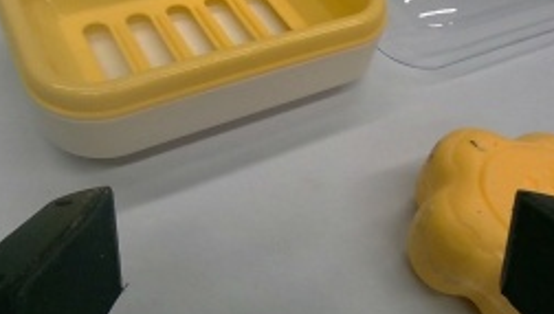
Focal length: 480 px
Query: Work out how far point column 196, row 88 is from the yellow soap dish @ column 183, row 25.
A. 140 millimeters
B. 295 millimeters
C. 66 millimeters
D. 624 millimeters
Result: C. 66 millimeters
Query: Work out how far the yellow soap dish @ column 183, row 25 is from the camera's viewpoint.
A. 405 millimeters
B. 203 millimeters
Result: B. 203 millimeters
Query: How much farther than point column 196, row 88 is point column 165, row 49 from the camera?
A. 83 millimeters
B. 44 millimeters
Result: B. 44 millimeters
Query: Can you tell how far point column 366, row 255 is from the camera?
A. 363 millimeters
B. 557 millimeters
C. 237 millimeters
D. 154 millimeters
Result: D. 154 millimeters
